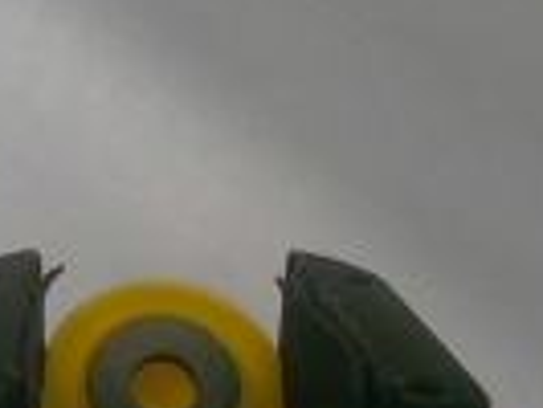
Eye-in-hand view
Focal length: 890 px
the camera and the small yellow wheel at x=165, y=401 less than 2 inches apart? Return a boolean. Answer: False
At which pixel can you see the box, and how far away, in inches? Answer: No box visible
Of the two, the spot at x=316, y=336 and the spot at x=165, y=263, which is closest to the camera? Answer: spot at x=316, y=336
